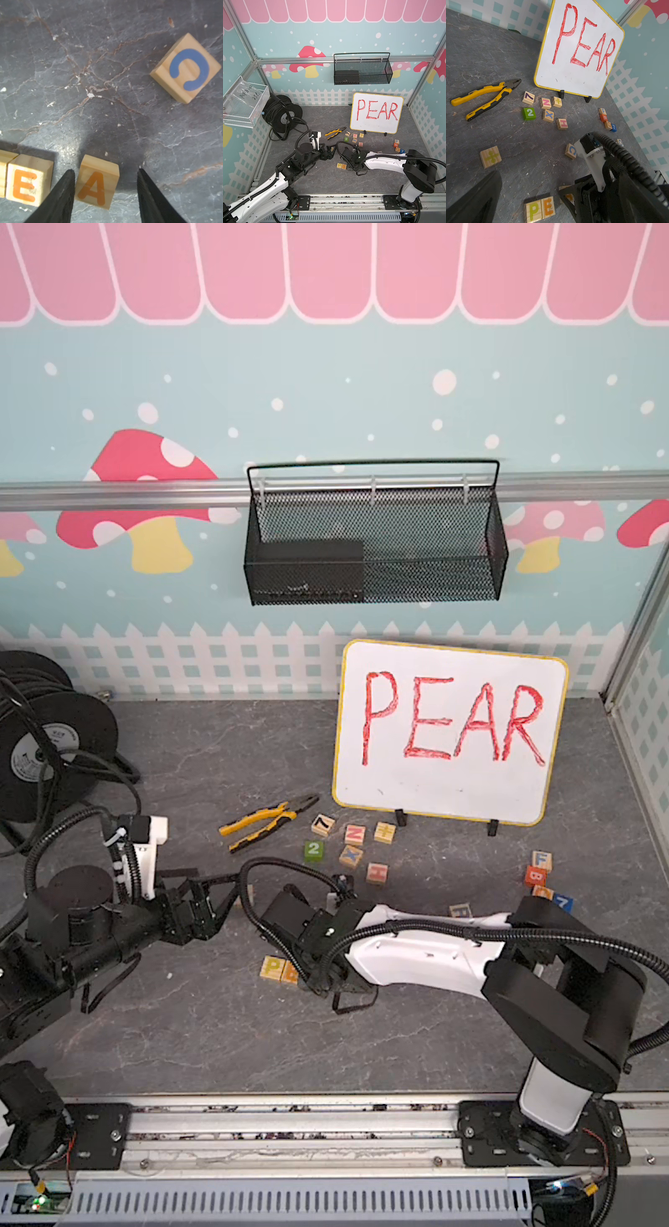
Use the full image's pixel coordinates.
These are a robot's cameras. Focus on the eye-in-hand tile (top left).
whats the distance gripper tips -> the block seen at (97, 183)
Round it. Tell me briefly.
It measures 1 centimetre.
